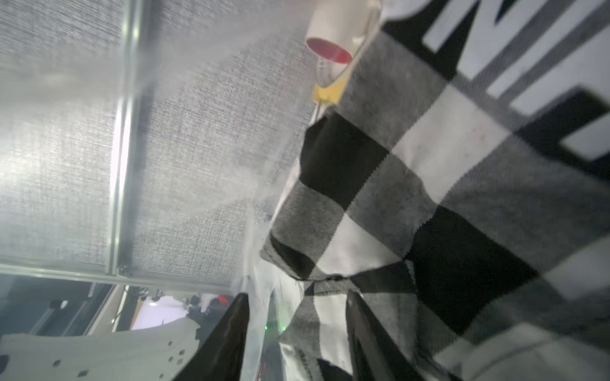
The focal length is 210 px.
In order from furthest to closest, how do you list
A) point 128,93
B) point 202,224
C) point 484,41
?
point 202,224 → point 128,93 → point 484,41

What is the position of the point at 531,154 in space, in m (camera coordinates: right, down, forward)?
(0.081, -0.010, 0.074)

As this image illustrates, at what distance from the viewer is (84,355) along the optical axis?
0.758 ft

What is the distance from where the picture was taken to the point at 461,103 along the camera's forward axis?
0.287 ft

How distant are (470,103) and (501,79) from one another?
11 millimetres

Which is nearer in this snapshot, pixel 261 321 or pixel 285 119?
pixel 261 321

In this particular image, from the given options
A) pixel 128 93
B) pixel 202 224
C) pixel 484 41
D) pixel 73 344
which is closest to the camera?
pixel 484 41

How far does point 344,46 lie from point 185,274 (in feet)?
2.480

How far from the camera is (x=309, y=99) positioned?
1.822 feet

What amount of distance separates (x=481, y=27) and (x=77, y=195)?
0.787m

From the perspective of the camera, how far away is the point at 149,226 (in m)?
0.616

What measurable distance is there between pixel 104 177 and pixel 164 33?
1.179 ft

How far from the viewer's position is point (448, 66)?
0.288 feet

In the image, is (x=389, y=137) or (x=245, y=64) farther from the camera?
(x=245, y=64)

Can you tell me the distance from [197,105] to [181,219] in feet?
1.021

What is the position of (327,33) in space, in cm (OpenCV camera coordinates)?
(4.6, -21.5, 32.4)

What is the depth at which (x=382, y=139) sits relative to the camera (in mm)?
105

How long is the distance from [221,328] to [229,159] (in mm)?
543

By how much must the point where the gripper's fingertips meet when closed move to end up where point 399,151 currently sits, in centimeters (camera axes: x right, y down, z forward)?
(4.9, -6.6, 0.9)

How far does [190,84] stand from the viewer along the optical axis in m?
0.486

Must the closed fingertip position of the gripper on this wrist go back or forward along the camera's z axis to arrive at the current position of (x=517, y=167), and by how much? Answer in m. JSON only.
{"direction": "back", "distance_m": 0.019}

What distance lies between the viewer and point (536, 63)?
73mm

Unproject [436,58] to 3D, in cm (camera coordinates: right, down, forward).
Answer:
(5.8, -4.9, 8.9)

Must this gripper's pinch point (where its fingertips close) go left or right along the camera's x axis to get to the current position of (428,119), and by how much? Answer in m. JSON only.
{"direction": "right", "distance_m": 0.058}

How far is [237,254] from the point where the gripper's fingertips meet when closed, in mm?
678

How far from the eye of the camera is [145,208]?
59.1 centimetres

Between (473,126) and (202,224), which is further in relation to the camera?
(202,224)
